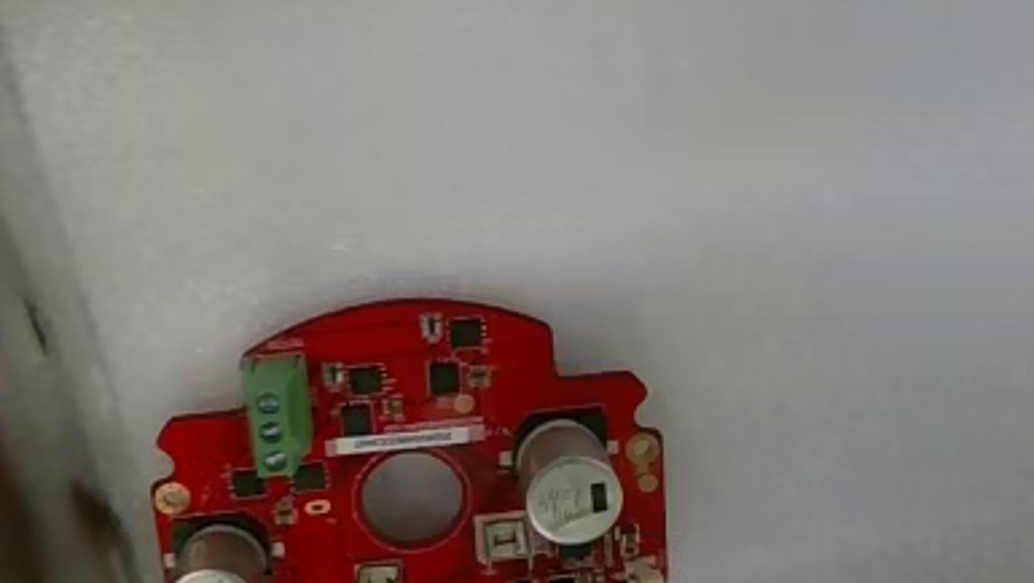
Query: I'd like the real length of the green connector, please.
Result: 2.0cm.
